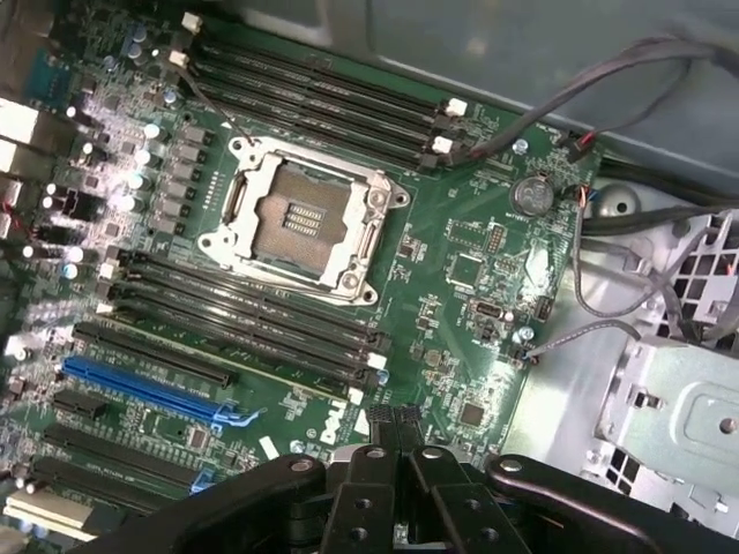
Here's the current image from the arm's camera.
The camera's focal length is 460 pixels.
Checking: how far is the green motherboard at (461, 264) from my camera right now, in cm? Approx. 24.8 centimetres
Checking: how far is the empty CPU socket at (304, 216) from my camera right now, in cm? Approx. 24.8 centimetres
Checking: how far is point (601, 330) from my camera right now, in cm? Approx. 26.0 centimetres
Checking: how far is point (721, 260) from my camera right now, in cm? Approx. 22.4 centimetres
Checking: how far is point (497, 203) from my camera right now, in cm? Approx. 24.7 centimetres
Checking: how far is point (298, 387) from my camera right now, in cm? Approx. 25.2 centimetres
